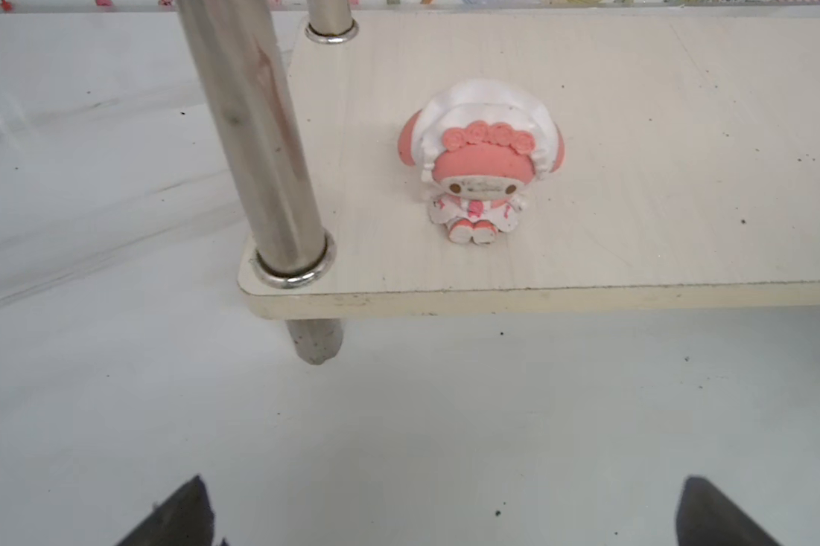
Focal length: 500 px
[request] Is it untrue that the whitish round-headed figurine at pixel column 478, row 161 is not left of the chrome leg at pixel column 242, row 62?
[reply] no
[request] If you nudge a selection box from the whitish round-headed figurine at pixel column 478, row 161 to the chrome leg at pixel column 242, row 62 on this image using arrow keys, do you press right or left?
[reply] left
